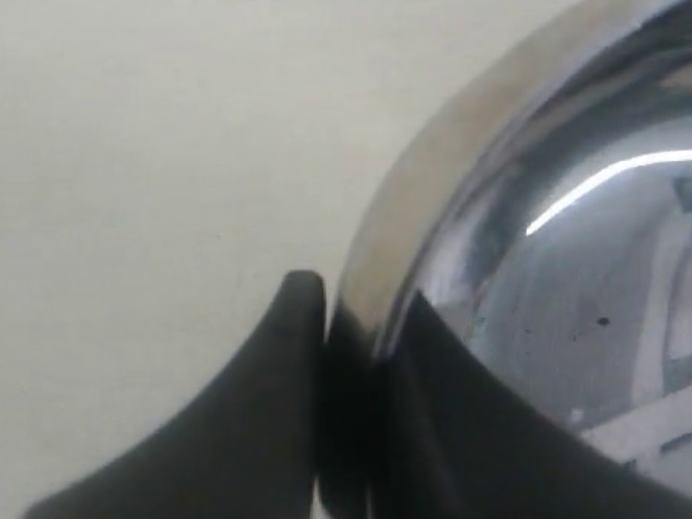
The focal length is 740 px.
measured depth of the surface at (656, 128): 5.7in
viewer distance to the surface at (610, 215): 5.7in
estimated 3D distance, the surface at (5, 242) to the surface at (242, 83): 2.8in
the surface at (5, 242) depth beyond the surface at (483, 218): 1.7in
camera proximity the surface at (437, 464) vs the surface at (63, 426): the surface at (437, 464)
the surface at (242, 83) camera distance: 7.2in
